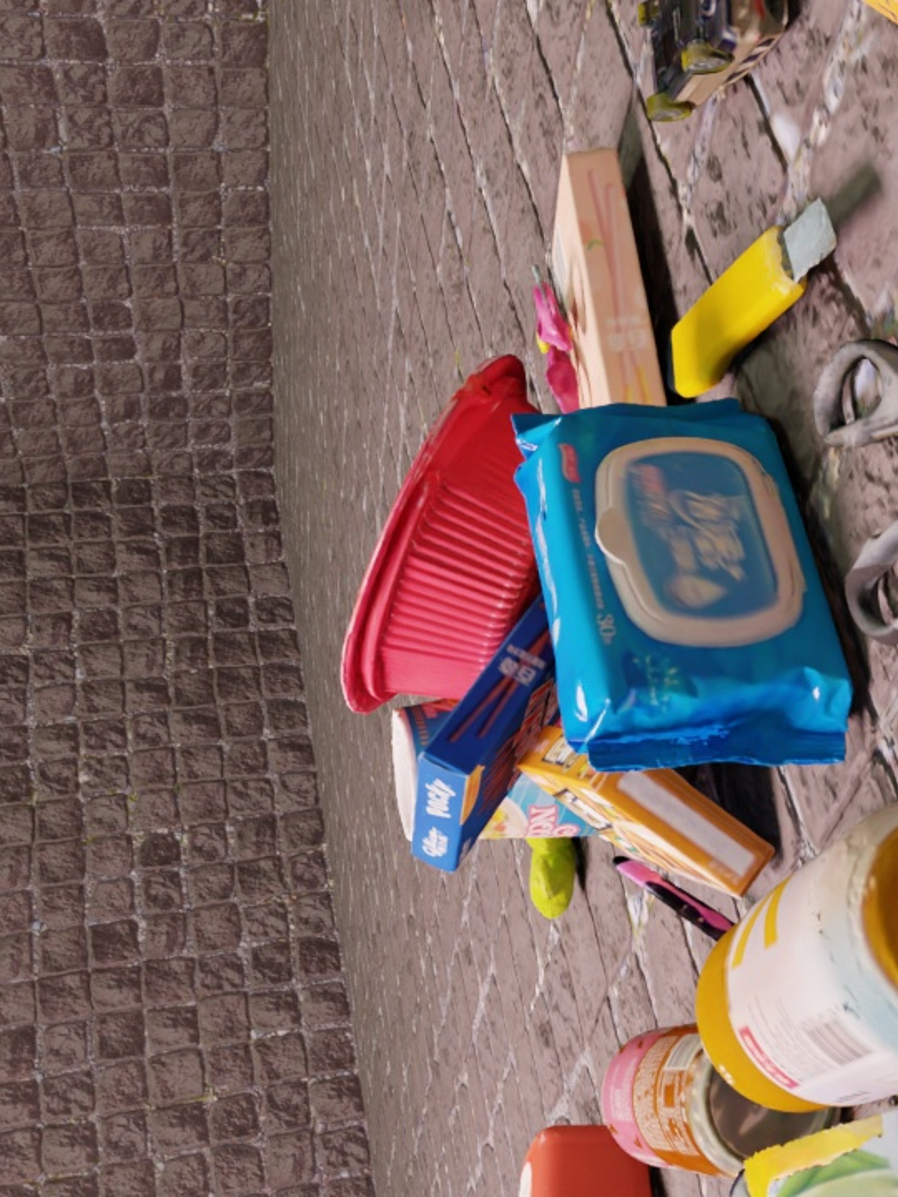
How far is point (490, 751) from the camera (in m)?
0.710
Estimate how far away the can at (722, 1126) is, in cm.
59.7
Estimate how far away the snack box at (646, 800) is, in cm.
64.1
